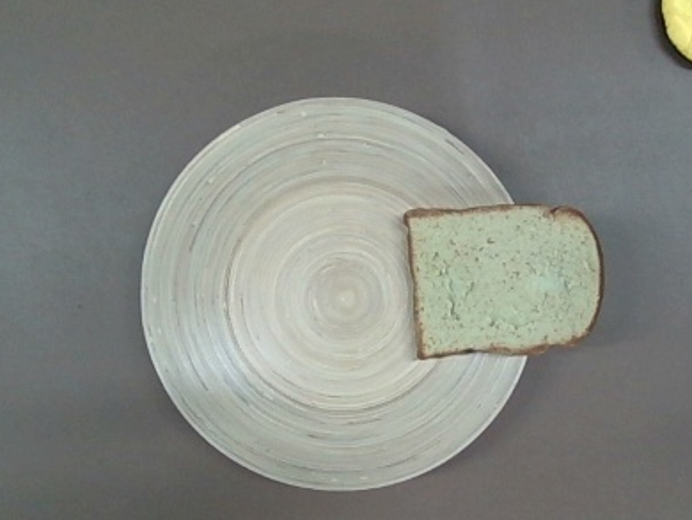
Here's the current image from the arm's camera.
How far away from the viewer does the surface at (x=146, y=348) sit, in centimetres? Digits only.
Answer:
58.2
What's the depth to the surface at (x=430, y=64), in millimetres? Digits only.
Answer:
561
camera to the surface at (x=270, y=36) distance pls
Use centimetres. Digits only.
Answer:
57.2
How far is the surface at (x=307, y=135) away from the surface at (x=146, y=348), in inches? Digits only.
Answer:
8.7
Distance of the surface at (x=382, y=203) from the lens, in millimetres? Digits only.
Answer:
547
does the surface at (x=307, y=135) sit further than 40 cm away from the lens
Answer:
Yep.
